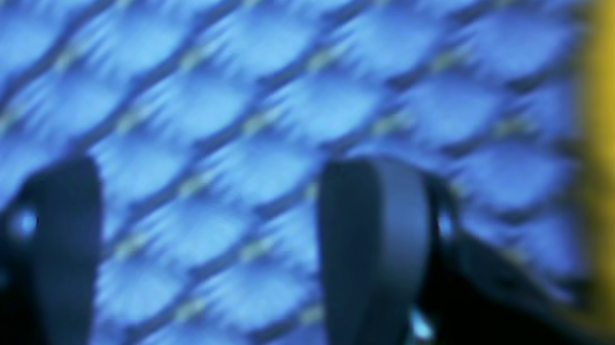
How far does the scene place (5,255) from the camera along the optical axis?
78 millimetres

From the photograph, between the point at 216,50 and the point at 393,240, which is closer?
the point at 393,240

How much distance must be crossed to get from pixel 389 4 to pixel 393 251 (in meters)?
0.115

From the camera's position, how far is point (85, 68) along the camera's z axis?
17.2cm

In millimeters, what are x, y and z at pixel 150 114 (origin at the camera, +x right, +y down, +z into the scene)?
(-48, -17, 174)

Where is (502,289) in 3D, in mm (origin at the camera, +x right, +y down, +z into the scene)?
(26, 16, 82)

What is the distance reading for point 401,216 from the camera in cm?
8.8

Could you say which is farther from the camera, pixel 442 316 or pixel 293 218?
pixel 293 218

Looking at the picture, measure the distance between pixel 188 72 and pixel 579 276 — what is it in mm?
134

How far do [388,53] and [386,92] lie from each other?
0.011m

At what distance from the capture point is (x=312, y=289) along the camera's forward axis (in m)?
0.178

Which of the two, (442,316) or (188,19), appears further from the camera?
(188,19)

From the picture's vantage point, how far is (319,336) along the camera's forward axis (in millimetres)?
178

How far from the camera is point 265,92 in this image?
0.585 feet

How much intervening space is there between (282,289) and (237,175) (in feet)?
0.123

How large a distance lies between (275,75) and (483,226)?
78 mm

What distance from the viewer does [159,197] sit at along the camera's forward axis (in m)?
0.173

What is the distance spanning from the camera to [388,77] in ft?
0.600

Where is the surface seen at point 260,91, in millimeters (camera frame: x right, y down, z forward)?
(-15, -24, 178)

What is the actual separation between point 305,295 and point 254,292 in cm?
1.6

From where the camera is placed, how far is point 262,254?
0.578 feet
